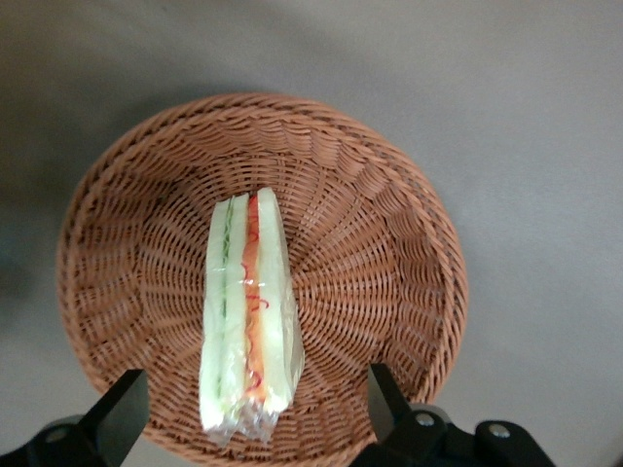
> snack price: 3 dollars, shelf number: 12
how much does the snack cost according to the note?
the snack costs 3 dollars.
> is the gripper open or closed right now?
it's open
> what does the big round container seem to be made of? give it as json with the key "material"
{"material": "wicker"}
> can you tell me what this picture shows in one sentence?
a plastic-wrapped sandwich sits in a round woven basket on a pale grey surface, with two black gripper fingers at the bottom edge.
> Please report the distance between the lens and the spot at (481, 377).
0.333 m
